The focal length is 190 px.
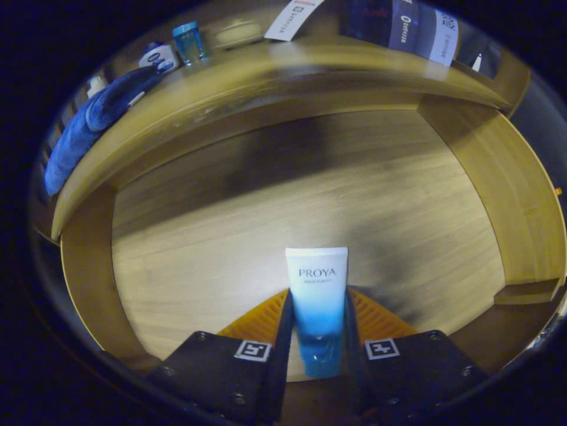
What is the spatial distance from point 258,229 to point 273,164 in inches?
3.08

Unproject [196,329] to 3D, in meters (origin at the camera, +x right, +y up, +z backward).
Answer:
(-0.102, -0.138, -0.155)

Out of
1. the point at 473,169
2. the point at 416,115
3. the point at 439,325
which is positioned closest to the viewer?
the point at 439,325

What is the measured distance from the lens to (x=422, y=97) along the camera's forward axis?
163mm

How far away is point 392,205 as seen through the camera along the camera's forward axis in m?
0.16

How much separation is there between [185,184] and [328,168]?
170 mm

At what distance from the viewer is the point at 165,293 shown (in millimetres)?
174

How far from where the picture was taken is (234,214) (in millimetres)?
188

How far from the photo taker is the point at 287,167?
0.19 m

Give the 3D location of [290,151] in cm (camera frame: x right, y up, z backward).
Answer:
(0.5, 7.6, -20.0)

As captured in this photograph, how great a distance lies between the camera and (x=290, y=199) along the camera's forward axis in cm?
18.2

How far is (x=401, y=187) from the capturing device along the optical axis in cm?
16.5

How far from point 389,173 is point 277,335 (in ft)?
0.62

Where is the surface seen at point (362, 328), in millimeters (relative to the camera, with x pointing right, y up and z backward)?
(40, -72, -81)

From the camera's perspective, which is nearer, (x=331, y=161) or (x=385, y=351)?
(x=385, y=351)

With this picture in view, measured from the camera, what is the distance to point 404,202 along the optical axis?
0.16 metres

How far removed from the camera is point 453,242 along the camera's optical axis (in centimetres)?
13.3

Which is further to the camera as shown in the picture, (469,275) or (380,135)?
(380,135)

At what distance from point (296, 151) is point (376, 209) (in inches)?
4.24

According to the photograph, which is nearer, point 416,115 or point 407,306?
point 407,306

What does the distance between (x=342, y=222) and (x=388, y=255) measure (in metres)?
0.05

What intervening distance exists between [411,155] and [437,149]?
0.05 m

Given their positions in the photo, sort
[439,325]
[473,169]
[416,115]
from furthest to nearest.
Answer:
[416,115]
[473,169]
[439,325]
